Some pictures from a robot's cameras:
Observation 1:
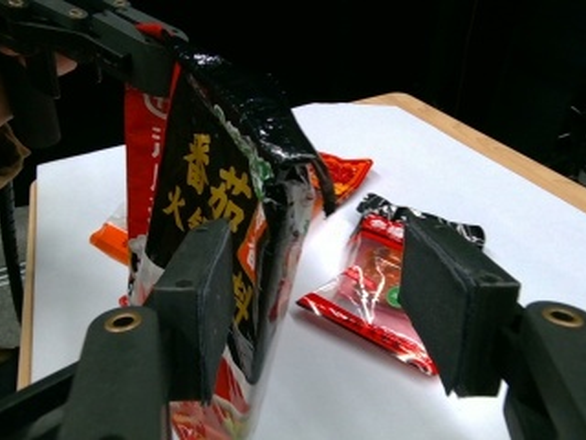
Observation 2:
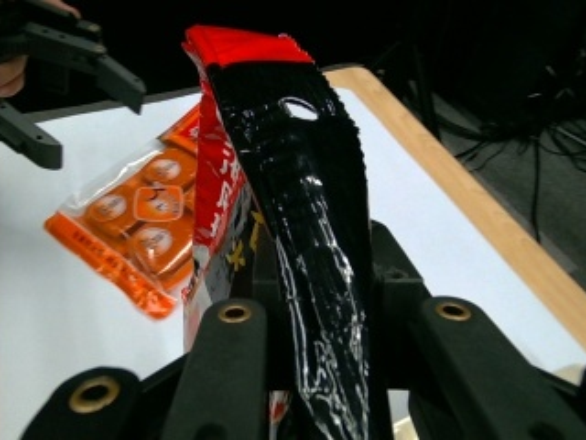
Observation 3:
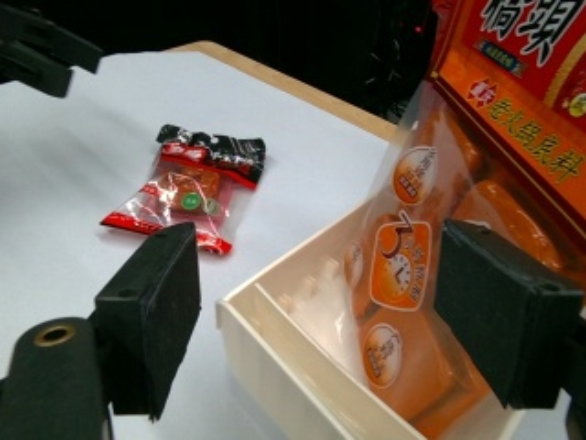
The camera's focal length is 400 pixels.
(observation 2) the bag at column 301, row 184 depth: 8 centimeters.
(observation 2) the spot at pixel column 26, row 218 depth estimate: 42 centimeters.
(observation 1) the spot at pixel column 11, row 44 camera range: 17 centimeters.
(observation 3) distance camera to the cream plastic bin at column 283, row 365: 17 centimeters.
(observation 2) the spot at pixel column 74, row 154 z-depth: 49 centimeters.
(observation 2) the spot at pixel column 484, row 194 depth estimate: 52 centimeters.
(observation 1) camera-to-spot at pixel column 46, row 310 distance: 31 centimeters.
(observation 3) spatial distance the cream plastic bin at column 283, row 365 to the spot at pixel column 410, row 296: 8 centimeters.
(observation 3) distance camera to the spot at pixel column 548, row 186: 15 centimeters.
